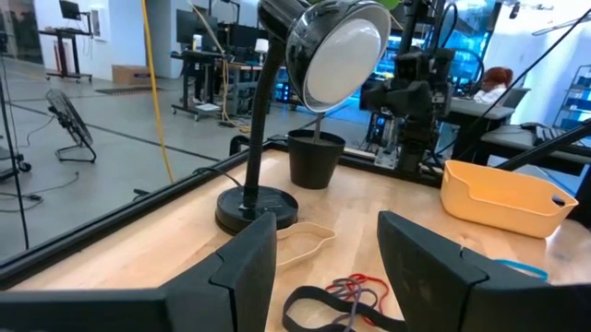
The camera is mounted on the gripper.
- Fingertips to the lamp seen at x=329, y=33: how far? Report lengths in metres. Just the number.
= 0.229
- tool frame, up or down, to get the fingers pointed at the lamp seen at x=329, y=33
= up
